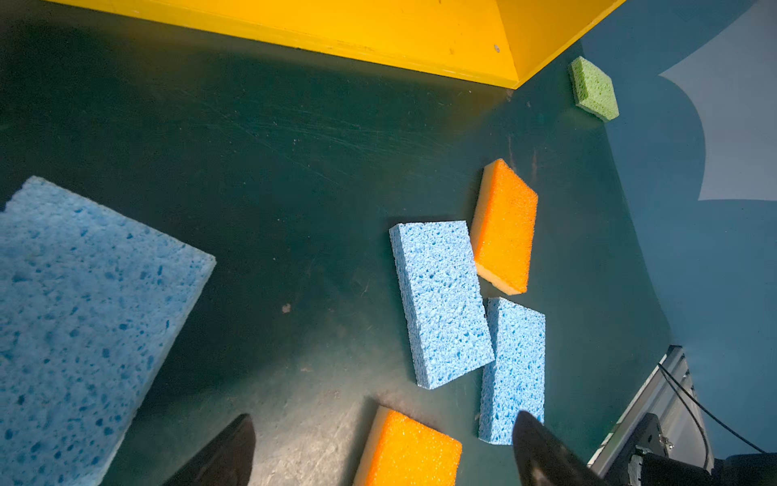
blue sponge (x, y): column 83, row 316
